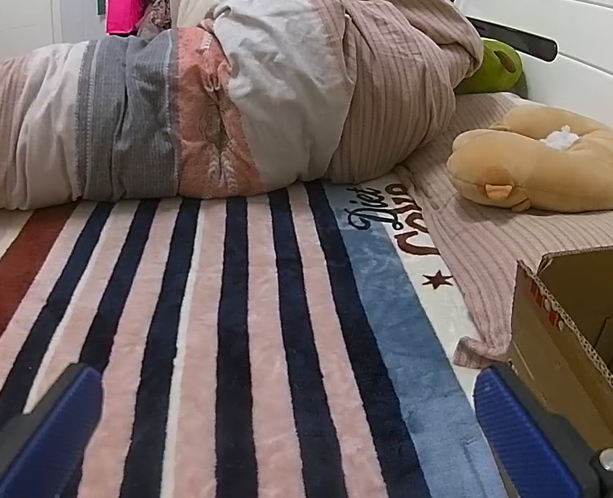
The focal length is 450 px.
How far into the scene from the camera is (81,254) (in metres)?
0.536

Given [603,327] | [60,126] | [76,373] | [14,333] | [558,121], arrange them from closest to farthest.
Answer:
[76,373] < [603,327] < [14,333] < [60,126] < [558,121]

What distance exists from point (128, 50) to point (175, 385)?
1.688ft

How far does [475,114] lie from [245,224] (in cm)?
48.2

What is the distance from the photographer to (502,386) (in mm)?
97

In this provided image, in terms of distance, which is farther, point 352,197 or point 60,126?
point 352,197

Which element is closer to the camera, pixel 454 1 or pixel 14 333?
pixel 14 333

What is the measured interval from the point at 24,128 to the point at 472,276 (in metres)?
0.626

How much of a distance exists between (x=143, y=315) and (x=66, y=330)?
0.087m

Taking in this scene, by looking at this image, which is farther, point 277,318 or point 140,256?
point 140,256

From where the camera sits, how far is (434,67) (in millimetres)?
624

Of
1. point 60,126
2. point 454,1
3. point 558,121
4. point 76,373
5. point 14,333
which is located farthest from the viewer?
point 454,1

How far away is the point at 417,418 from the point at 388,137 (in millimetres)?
448

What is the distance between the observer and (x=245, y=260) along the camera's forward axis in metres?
0.553

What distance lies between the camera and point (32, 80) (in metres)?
0.532

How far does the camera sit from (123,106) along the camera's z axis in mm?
565

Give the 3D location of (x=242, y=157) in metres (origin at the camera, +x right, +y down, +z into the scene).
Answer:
(-0.093, -0.134, 0.635)

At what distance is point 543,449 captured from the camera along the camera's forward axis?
0.245ft

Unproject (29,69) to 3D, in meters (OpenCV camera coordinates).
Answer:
(-0.420, -0.271, 0.539)

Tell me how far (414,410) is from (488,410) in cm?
28.7

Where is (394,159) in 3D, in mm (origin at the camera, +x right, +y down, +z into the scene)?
(150, -151, 733)

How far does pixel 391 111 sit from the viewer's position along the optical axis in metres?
0.634

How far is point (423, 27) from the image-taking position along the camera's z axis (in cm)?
65.5
